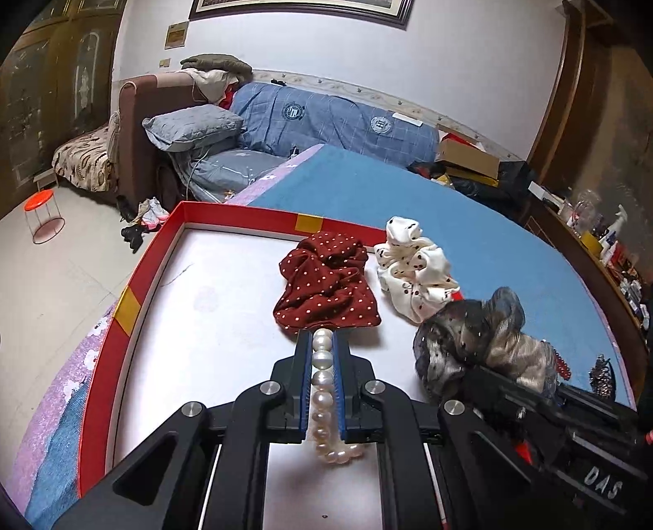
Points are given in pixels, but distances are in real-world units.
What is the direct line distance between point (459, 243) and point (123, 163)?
I'd say 178.2 cm.
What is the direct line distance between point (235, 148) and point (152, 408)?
I'd say 176.0 cm.
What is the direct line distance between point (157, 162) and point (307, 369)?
I'd say 176.0 cm.
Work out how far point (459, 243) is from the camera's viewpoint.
Roughly 37.5 cm from the viewpoint.
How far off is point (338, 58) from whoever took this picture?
Somewhere near 140.7 cm.
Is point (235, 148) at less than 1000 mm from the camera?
nope
